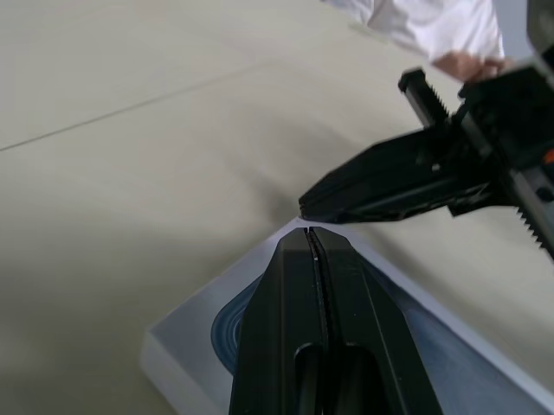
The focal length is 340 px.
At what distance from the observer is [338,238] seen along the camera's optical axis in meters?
0.088

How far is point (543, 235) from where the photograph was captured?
117mm

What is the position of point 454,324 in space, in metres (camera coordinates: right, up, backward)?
(0.069, -0.046, -0.131)

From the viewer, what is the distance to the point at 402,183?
135 millimetres

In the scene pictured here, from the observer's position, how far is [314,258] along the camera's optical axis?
0.253 ft

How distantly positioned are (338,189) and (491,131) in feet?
0.198

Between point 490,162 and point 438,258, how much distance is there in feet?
0.272

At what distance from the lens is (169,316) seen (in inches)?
4.09

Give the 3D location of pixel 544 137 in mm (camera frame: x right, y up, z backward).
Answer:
(93, 25, -116)

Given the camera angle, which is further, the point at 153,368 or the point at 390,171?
the point at 390,171

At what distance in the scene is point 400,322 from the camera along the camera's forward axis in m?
0.063

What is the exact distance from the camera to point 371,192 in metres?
0.135

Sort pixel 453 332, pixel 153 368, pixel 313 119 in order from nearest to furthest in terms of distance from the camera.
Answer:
pixel 153 368 → pixel 453 332 → pixel 313 119

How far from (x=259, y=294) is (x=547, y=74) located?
0.427 ft

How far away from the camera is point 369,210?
0.447ft

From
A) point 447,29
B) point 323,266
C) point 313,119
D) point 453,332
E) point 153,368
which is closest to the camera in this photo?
point 323,266

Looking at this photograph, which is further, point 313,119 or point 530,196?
point 313,119

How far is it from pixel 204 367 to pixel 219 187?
9.8cm

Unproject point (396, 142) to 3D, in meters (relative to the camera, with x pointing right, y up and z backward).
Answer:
(0.050, 0.028, -0.142)

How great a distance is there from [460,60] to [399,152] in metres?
0.726

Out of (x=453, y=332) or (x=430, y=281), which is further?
(x=430, y=281)

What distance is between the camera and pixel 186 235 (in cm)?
14.6
